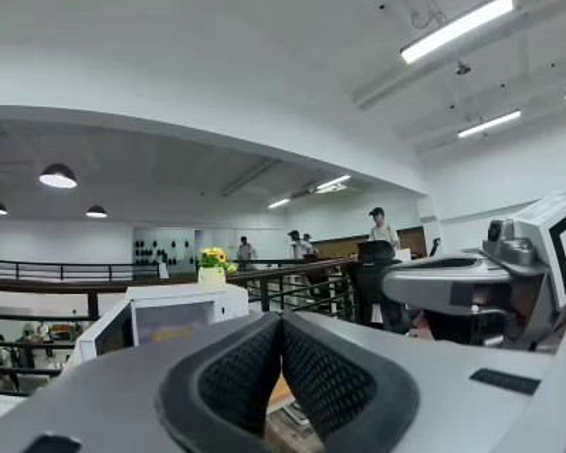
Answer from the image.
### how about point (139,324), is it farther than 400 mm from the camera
yes

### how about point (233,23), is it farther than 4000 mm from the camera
no

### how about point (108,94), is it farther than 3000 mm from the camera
no

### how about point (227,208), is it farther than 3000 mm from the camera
yes

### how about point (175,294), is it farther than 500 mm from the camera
yes

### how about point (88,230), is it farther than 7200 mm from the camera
no

